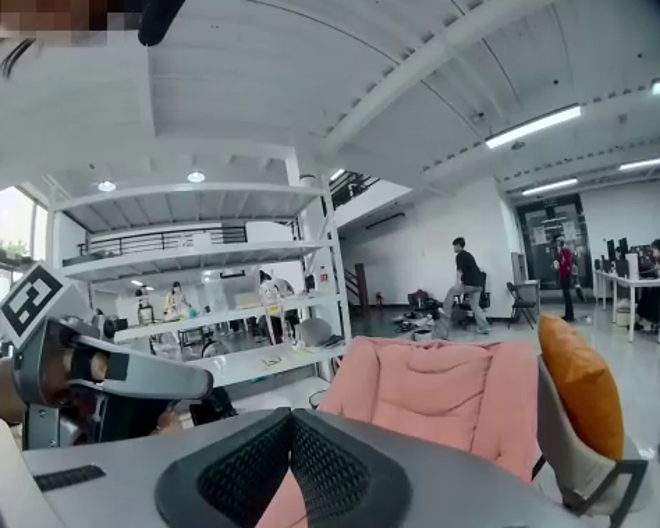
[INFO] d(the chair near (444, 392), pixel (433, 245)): 4.61 m.
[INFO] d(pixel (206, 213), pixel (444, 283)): 4.58 m.
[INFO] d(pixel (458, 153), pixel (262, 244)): 3.60 m.
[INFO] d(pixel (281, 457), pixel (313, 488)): 0.02 m.
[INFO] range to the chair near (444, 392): 0.55 m.
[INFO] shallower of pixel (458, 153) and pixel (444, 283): Pixel (458, 153).
